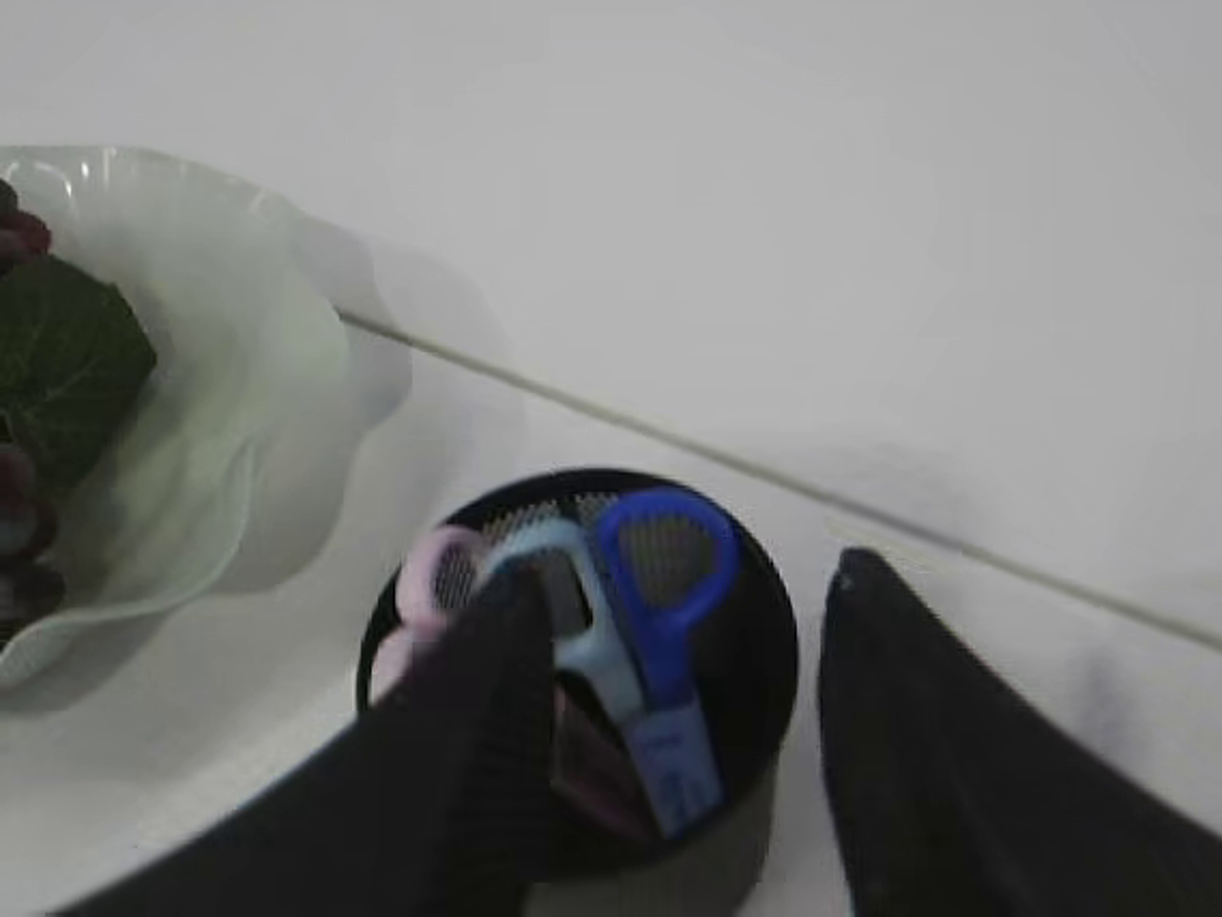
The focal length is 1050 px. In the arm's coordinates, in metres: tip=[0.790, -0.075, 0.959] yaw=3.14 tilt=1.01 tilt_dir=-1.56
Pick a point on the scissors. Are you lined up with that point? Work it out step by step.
Scissors: pixel (647, 626)
Spot straight below the gripper: (689, 765)
Offset right in the picture ≈ -0.008 m
Offset up in the picture ≈ 0.022 m
Picture right, in the arm's axes = (cos(yaw), sin(yaw)) = (cos(3.14), sin(3.14)) = (-1.000, 0.002)
Picture up, in the arm's axes = (-sin(yaw), cos(yaw)) = (-0.002, -1.000)
Move = offset right * picture right + offset up * picture up = -0.008 * (-1.000, 0.002) + 0.022 * (-0.002, -1.000) = (0.008, -0.022) m
New position = tip + move = (0.790, -0.075) + (0.008, -0.022) = (0.798, -0.097) m
Distance to move = sqrt(0.008^2 + (-0.022)^2) = 0.023 m
Lined up (within 0.02 m)? 0.023 >= 0.02, so no
